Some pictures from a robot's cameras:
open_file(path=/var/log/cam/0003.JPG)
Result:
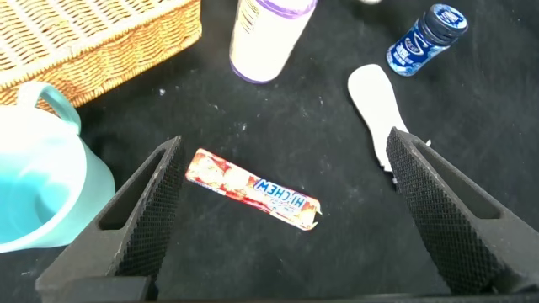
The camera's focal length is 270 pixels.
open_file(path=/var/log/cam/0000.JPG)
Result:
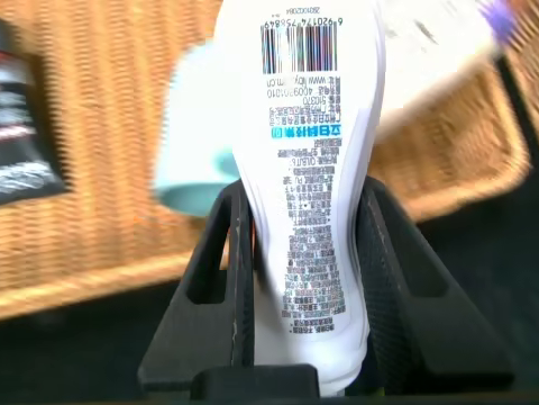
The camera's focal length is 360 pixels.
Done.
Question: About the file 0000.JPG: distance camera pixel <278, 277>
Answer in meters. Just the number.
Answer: 0.109

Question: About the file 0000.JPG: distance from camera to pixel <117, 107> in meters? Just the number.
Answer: 0.285

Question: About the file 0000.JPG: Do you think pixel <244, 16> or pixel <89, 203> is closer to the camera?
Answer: pixel <244, 16>

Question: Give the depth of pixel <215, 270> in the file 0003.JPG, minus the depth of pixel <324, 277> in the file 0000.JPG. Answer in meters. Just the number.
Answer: 0.127

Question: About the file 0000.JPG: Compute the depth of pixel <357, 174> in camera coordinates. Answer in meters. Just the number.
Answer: 0.105

